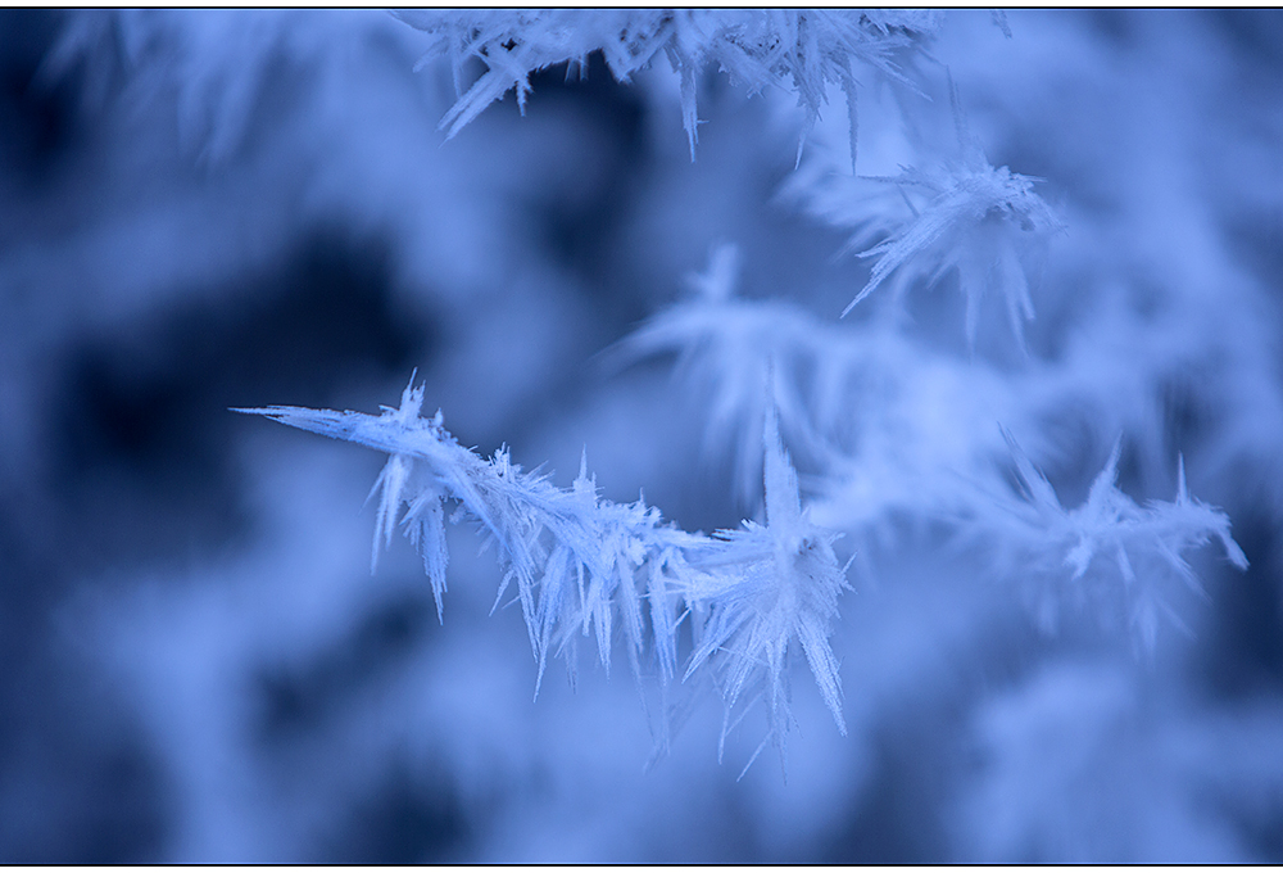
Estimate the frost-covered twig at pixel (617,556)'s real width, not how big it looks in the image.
Roughly 3.2 centimeters
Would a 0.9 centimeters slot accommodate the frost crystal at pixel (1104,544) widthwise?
No
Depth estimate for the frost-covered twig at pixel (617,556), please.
Roughly 8.2 centimeters
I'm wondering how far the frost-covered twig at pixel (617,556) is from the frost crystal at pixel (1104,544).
Roughly 5.7 centimeters
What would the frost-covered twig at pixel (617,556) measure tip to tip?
Roughly 6.1 centimeters
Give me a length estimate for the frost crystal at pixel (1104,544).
Roughly 3.2 centimeters
